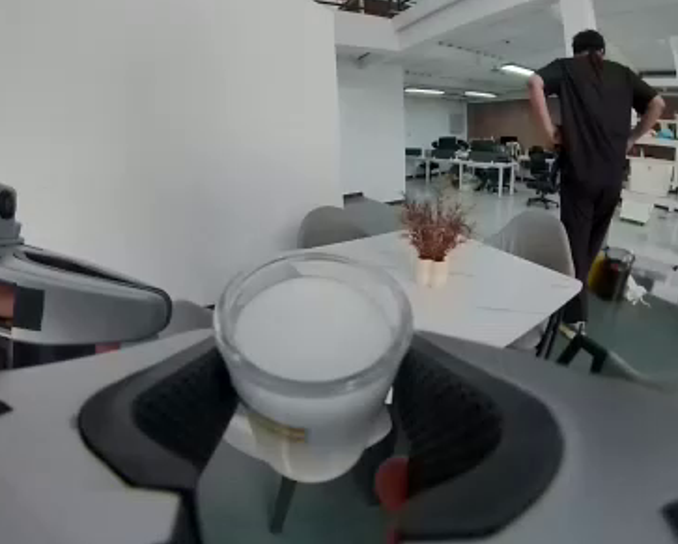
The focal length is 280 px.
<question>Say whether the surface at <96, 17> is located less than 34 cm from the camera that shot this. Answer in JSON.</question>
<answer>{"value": false}</answer>
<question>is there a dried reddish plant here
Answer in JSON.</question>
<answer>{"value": true}</answer>
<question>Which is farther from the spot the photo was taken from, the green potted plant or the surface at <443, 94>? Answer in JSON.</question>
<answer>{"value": null}</answer>
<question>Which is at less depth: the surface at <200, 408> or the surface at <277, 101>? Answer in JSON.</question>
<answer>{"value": "surface at <200, 408>"}</answer>
